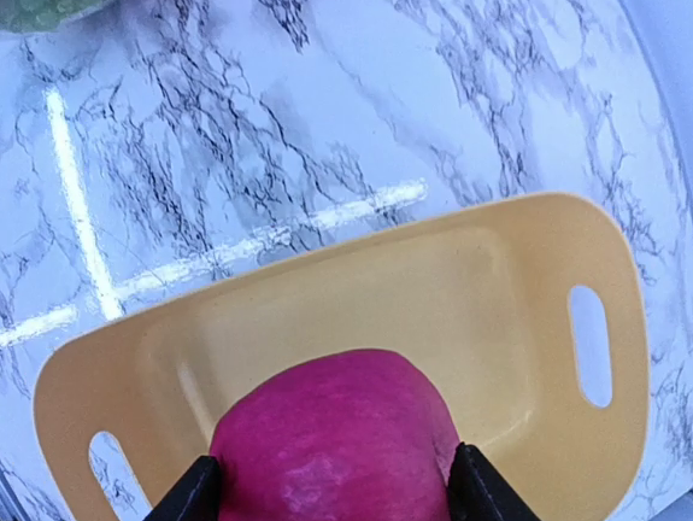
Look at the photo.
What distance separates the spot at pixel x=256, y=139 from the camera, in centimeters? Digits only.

26.6

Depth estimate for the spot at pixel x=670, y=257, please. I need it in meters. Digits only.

0.309

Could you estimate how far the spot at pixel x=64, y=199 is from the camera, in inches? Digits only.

10.0

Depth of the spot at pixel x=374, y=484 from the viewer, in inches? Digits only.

2.8

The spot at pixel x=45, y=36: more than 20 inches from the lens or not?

No.

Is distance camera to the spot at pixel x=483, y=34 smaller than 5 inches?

No.

